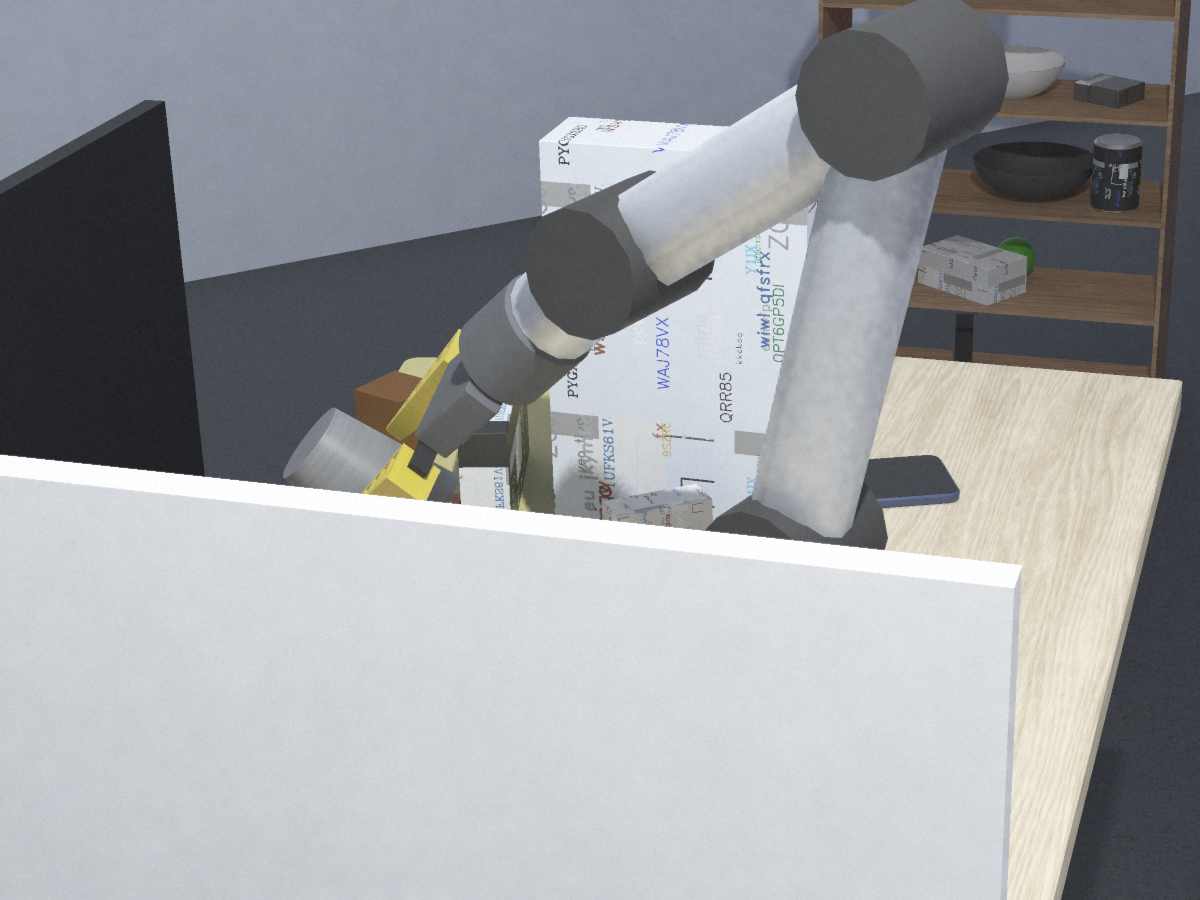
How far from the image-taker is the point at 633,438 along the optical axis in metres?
1.64

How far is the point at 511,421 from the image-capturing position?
1.74 metres

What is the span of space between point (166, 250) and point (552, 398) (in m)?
0.70

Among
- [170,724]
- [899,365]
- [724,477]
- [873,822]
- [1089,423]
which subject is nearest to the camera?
[873,822]

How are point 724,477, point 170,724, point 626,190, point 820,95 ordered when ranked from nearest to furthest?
point 170,724
point 820,95
point 626,190
point 724,477

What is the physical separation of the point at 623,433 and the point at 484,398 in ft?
0.78

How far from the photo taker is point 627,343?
5.305 ft

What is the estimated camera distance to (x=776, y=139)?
1235mm

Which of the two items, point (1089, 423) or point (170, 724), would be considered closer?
point (170, 724)

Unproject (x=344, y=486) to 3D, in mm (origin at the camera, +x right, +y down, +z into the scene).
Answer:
(-163, 23, 1517)

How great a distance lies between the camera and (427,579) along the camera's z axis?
1.00m

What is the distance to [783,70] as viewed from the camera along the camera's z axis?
5004 millimetres

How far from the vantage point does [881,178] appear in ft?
3.90

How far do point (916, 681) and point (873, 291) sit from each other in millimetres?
340

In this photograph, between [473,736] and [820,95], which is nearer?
[473,736]

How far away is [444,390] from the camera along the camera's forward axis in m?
1.46

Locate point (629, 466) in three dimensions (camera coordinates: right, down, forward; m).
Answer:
(0.020, 0.011, 1.654)

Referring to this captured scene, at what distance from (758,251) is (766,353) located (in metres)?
0.07

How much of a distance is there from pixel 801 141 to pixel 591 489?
49.6cm

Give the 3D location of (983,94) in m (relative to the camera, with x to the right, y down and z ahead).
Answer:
(0.193, -0.179, 1.201)

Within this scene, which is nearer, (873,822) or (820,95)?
(873,822)

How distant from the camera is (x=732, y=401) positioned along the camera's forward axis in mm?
1608

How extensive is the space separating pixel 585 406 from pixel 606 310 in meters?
0.32
